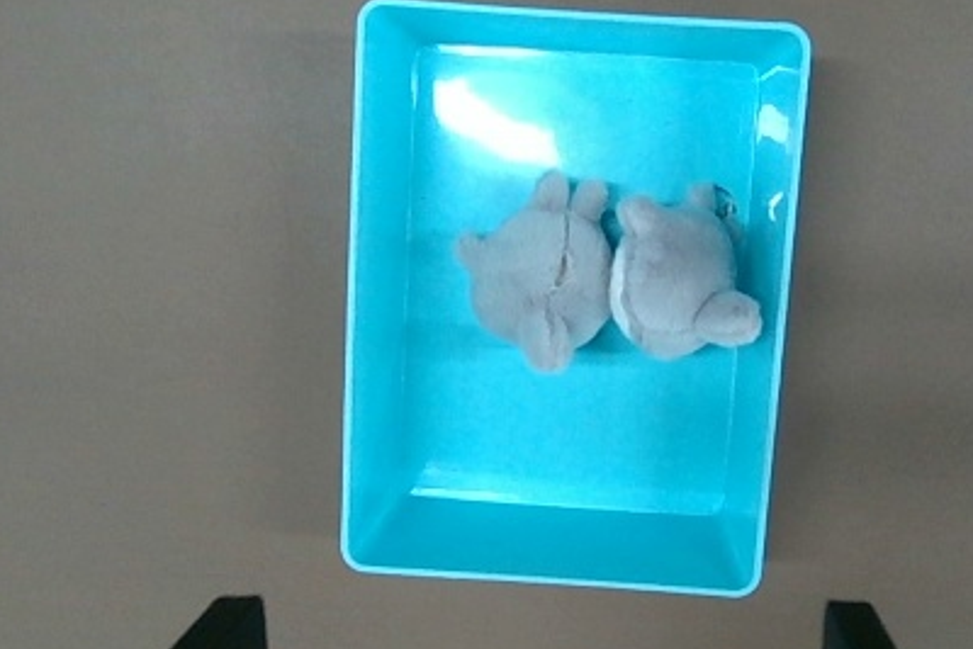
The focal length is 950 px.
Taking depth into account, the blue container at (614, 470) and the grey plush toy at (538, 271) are 16.5 cm apart.
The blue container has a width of 24.6 cm.
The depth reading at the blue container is 63.7 cm.
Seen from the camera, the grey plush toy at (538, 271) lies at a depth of 54.8 cm.
